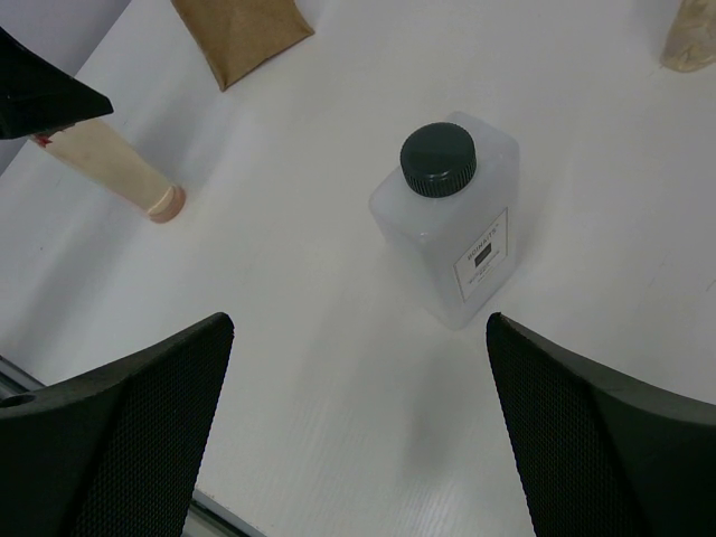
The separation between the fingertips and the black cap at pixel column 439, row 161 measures 4 inches.
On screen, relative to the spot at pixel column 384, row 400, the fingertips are higher.
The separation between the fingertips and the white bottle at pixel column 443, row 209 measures 3 inches.
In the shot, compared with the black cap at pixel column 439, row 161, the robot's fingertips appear lower.
